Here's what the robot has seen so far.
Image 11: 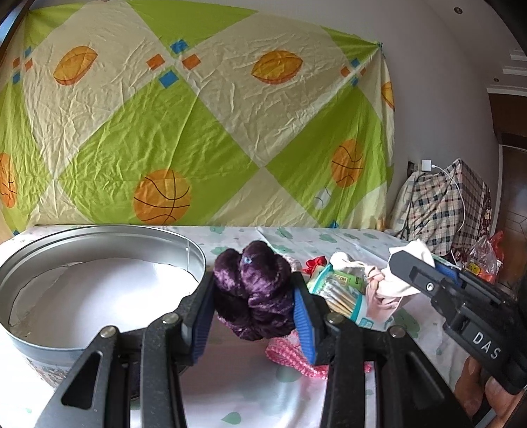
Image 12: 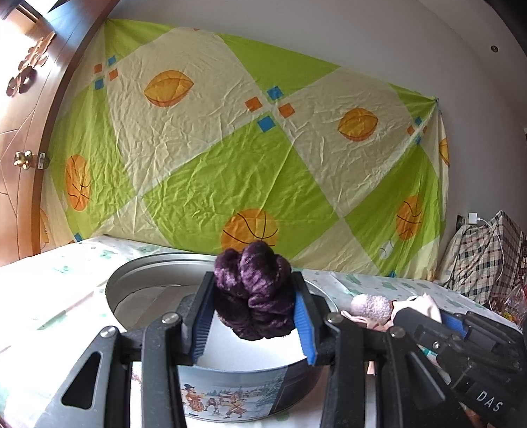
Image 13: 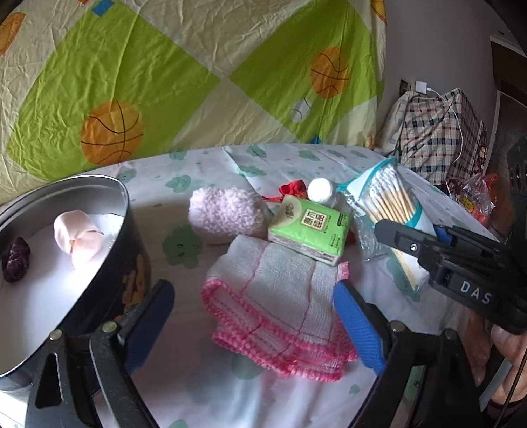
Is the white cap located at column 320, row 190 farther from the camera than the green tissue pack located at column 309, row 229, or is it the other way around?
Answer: the white cap
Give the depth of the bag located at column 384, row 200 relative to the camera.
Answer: 14.2 cm
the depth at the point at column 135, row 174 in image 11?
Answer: 43.3 cm
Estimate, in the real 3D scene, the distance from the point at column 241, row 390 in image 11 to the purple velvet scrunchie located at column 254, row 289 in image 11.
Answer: 11.1 cm
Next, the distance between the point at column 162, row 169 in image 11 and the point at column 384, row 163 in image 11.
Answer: 69.5 cm
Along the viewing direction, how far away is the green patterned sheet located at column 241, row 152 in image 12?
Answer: 52.5 cm
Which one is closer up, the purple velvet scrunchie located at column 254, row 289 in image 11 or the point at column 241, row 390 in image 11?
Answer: the purple velvet scrunchie located at column 254, row 289 in image 11
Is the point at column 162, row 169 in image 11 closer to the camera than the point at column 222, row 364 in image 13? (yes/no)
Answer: no
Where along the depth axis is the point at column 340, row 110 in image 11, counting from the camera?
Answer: 58.1 cm
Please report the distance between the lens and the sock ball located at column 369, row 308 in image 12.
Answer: 25.4 cm
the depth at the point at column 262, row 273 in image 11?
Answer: 9.7 cm
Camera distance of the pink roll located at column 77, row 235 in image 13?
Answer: 14.2 cm
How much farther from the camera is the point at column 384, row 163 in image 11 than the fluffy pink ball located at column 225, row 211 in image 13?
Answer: 48.5 cm
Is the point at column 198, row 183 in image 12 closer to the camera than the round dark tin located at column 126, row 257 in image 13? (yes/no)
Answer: no
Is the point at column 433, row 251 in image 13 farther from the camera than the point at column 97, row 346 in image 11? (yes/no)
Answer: yes
